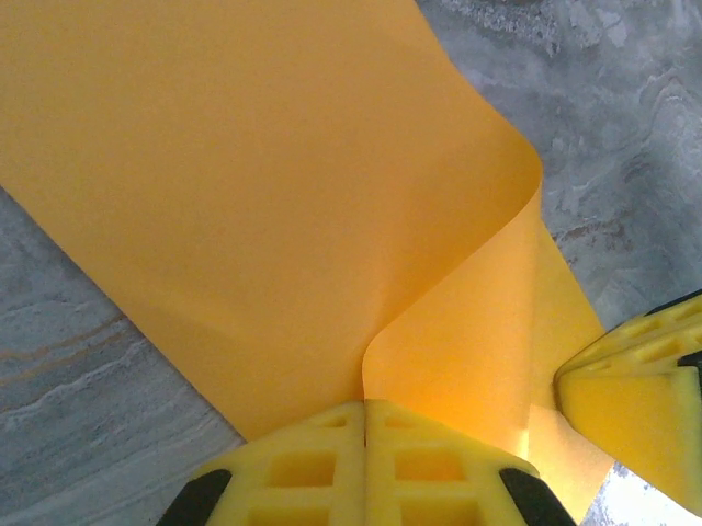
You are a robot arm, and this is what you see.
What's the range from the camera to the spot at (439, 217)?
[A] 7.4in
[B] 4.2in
B
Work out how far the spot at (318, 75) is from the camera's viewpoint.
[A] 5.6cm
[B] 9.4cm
B
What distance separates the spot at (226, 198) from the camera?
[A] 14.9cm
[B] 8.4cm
B
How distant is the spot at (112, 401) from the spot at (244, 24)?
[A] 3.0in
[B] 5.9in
A
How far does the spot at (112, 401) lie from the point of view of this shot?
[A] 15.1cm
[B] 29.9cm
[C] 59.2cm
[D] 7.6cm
D
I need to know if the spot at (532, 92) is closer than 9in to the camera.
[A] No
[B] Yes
B
